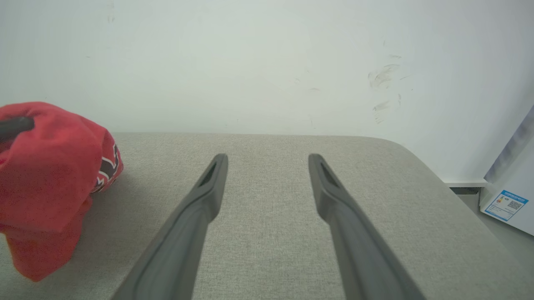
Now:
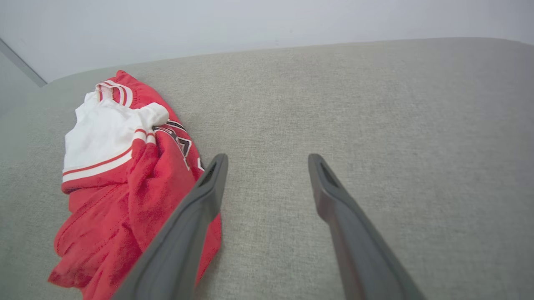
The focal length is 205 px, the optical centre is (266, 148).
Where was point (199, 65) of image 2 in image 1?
[153, 143]
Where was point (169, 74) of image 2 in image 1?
[123, 148]
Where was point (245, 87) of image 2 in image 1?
[190, 166]
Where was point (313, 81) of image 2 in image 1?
[244, 165]
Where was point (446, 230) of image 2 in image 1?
[321, 282]
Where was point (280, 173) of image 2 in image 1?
[207, 241]
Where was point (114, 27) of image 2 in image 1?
[76, 97]
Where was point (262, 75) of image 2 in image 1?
[206, 157]
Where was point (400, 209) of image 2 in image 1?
[292, 267]
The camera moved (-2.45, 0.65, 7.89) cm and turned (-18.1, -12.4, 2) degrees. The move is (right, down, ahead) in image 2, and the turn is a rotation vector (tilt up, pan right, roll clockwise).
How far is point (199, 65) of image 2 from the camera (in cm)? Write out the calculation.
Same point in image 1: (153, 143)
Lens distortion: small
With the camera's turn undone = (153, 143) rotated by (18.1, 12.4, -2) degrees = (200, 82)
Shift in y = 82 - 65 = 17 px
Pixels from centre = 82 - 148 = -66 px
Depth = (focal length * move down - pixels from centre * move ahead) / shift = (205 * 0.65 - (-66) * 7.89) / 17 = (133.25 - (-520.74)) / 17 = 653.99 / 17 = 38.5 cm
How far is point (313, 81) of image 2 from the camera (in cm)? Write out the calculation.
Same point in image 1: (244, 165)
Lens distortion: small
With the camera's turn undone = (244, 165) rotated by (18.1, 12.4, -2) degrees = (288, 99)
Shift in x = 288 - 313 = -25 px
Pixels from centre = 288 - 266 = 22 px
Depth = (focal length * move right - pixels from centre * move ahead) / shift = (205 * (-2.45) - 22 * 7.89) / (-25) = (-502.25 - 173.58) / (-25) = -675.83 / (-25) = 27.0 cm
